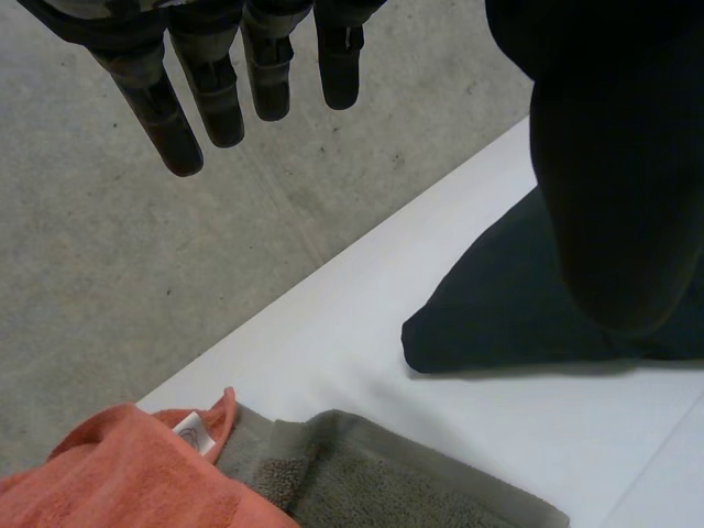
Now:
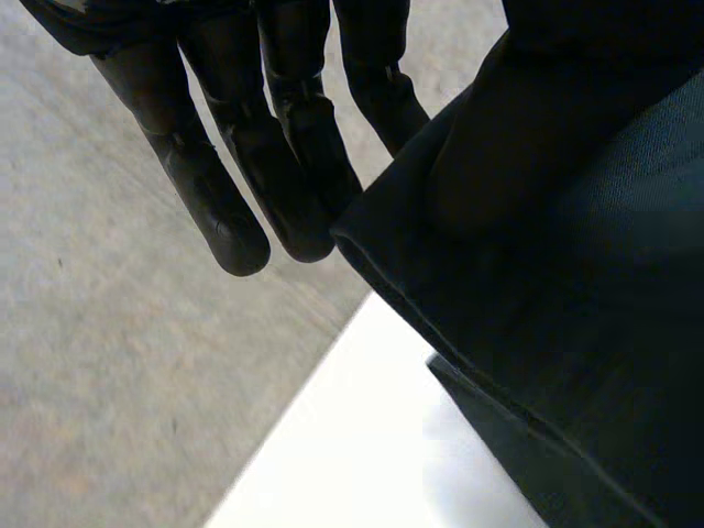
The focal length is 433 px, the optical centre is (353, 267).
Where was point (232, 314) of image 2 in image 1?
[242, 217]
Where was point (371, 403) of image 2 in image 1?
[342, 309]
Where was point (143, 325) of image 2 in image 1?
[167, 201]
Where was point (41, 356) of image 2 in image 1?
[78, 198]
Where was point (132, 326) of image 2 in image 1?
[158, 199]
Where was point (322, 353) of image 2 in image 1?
[304, 275]
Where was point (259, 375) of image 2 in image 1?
[248, 275]
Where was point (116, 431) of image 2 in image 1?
[120, 280]
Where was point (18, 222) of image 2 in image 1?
[90, 79]
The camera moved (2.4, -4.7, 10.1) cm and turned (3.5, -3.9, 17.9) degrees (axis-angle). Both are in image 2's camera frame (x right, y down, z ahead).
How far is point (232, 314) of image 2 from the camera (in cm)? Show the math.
In image 1: (242, 217)
Lens distortion: small
Corrected for the turn = (242, 217) rotated by (-3.5, 3.9, -17.9) degrees = (267, 275)
Parallax in y = 275 − 314 = -39 px
Pixels from centre = 275 − 267 = 8 px
Depth = (focal length × move down − pixels from centre × move ahead) / parallax = (433 × (-4.7) − 8 × 10.1) / (-39) = (-2035.1 − 80.8) / (-39) = -2115.9 / (-39) = 54.3 cm
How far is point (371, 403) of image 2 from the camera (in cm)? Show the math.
In image 1: (342, 309)
Lens distortion: small
Corrected for the turn = (342, 309) rotated by (-3.5, 3.9, -17.9) degrees = (389, 332)
Parallax in y = 332 − 403 = -71 px
Pixels from centre = 332 − 267 = 65 px
Depth = (focal length × move down − pixels from centre × move ahead) / parallax = (433 × (-4.7) − 65 × 10.1) / (-71) = (-2035.1 − 656.5) / (-71) = -2691.6 / (-71) = 37.9 cm
